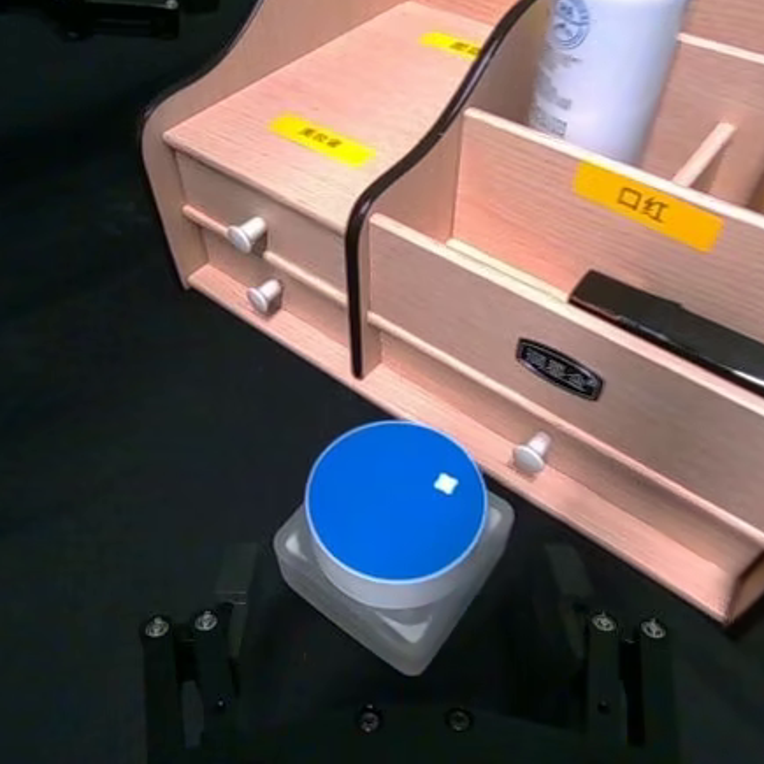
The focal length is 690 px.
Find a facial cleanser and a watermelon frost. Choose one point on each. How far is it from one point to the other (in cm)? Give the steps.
Facial cleanser: at (617, 27), depth ≈ 21.4 cm
Watermelon frost: at (394, 536), depth ≈ 19.7 cm
Offset in the image plane ≈ 16.9 cm
Depth offset = 21.4 - 19.7 = 1.7 cm
Straight-line distance = √(offset in the image plane² + depth offset²) = √(16.9² + 1.7²) = 17.0 cm
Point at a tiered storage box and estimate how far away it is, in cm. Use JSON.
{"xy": [390, 97], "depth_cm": 30.4}
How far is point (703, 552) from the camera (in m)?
0.237
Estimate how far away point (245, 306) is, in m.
0.327
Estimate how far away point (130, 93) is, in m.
0.477
